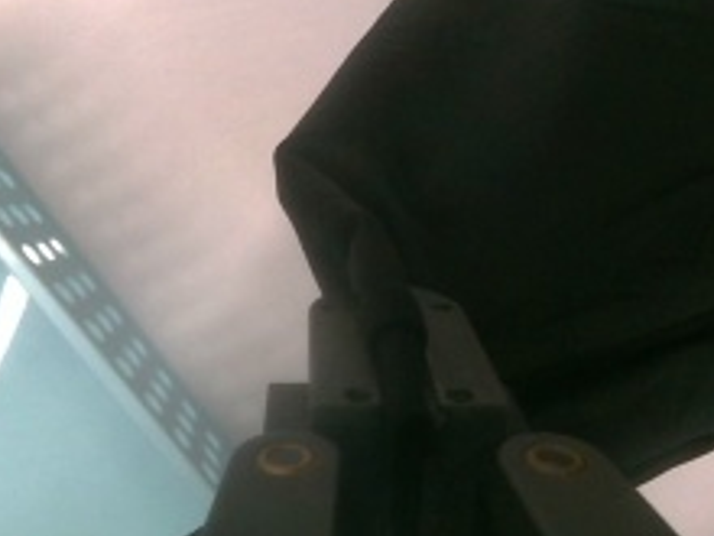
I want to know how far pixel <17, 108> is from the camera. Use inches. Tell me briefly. 10.1 inches or so.
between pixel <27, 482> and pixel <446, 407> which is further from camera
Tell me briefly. That would be pixel <27, 482>.
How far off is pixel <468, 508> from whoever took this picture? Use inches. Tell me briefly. Maybe 3.2 inches.
